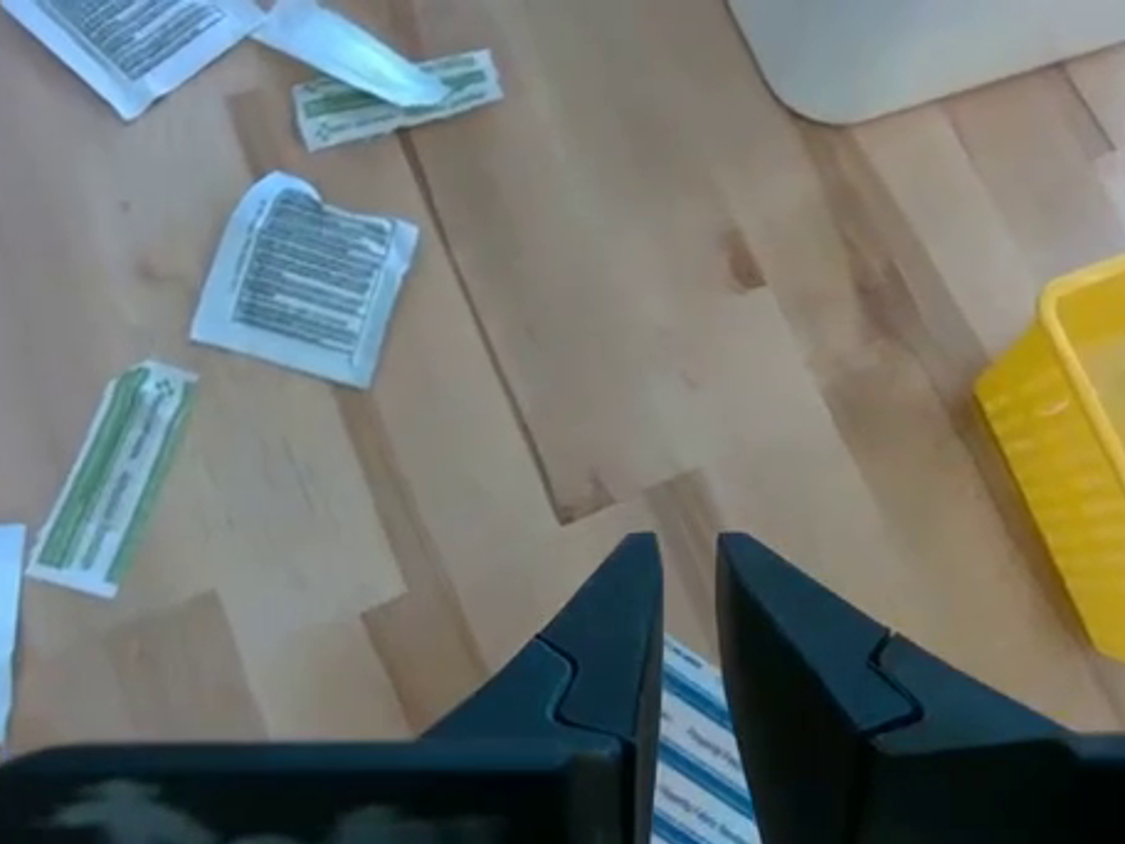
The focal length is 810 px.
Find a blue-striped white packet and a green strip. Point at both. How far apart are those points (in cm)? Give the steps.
Blue-striped white packet: at (701, 825), depth: about 20.9 cm
Green strip: at (82, 492), depth: about 20.4 cm
Gap across the image: about 18.1 cm
Depth gap = 20.9 - 20.4 = 0.5 cm
Distance = sqrt(gap across the image^2 + depth gap^2) = sqrt(18.1^2 + 0.5^2) = 18.1 cm
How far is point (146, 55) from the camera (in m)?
0.231
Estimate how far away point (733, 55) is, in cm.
26.6
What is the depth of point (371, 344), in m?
0.222
